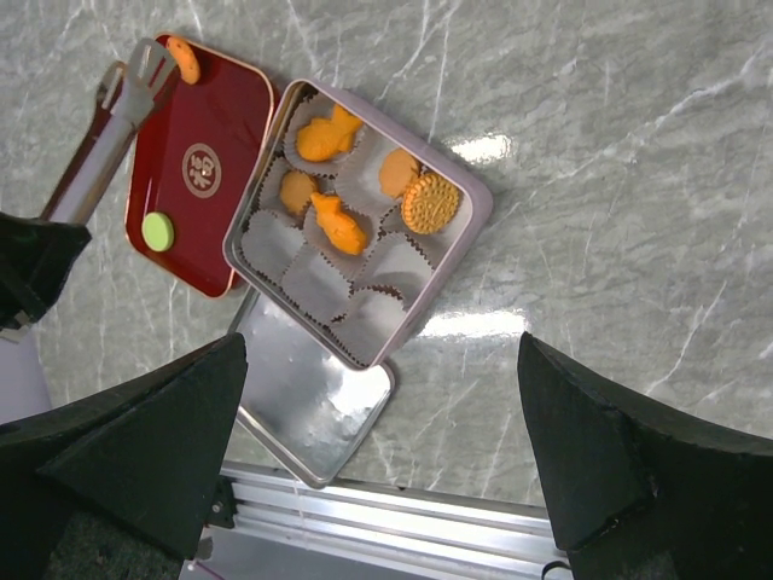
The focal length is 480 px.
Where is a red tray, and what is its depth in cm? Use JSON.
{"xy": [210, 127], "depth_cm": 48.3}
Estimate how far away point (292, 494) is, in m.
0.549
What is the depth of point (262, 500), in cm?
57.3
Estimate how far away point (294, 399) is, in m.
0.515
